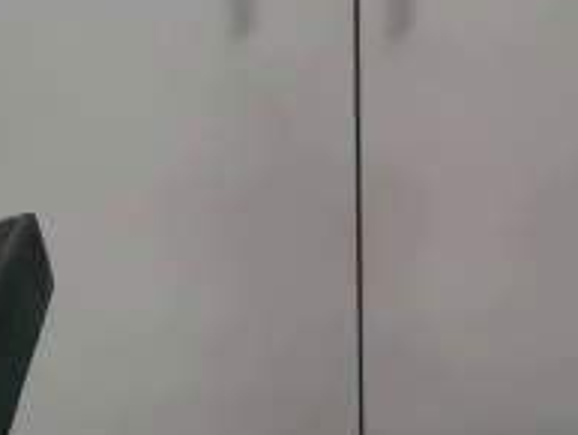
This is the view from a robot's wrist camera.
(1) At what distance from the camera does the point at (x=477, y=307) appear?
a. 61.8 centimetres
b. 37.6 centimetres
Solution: a.
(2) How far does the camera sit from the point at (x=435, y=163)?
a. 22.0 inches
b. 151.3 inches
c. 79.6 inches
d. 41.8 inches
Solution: a.
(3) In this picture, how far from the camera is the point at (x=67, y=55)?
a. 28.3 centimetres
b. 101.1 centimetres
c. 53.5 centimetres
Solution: c.
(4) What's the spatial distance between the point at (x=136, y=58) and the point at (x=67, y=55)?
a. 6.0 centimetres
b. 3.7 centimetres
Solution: b.
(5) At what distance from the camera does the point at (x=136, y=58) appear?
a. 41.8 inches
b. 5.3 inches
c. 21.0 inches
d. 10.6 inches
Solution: c.
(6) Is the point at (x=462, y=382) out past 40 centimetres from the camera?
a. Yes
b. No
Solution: a.
